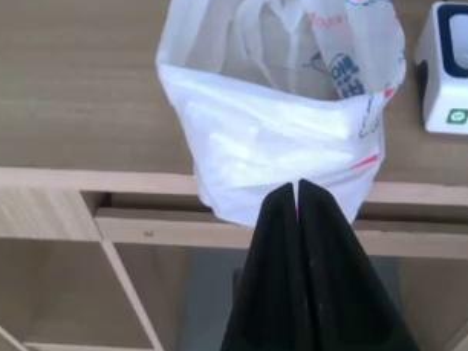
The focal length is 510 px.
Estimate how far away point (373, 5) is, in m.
0.467
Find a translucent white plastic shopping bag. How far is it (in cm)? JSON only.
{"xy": [282, 49], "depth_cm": 54.7}
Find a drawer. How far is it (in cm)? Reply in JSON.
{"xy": [20, 212], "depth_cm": 54.7}
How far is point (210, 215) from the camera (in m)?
0.556
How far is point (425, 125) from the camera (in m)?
0.477
